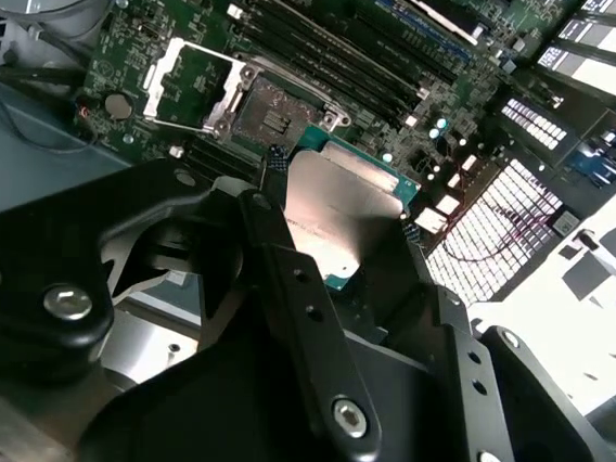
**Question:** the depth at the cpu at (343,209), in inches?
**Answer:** It's about 5.8 inches away.

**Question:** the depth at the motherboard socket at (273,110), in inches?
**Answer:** It's about 13.3 inches away.

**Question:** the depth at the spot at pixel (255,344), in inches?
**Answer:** It's about 3.0 inches away.

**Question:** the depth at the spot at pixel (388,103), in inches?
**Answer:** It's about 13.2 inches away.

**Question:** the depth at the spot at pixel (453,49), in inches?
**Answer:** It's about 12.5 inches away.

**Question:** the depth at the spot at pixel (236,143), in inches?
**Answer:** It's about 13.9 inches away.

